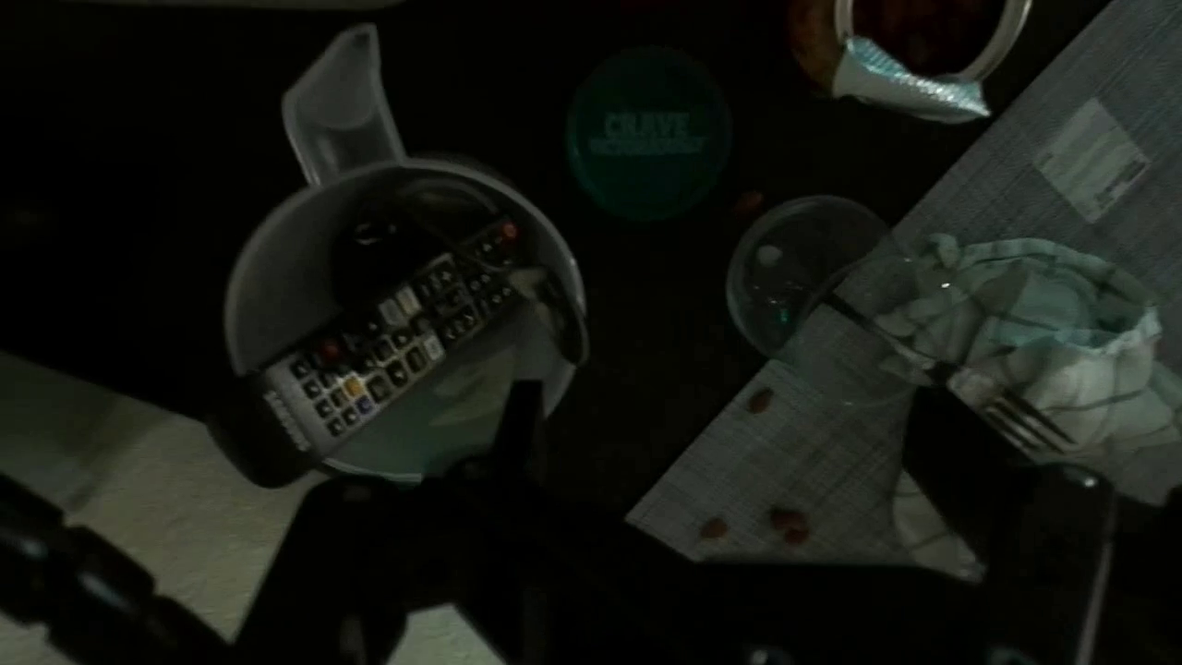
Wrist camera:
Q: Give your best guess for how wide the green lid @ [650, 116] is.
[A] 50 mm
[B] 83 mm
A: B
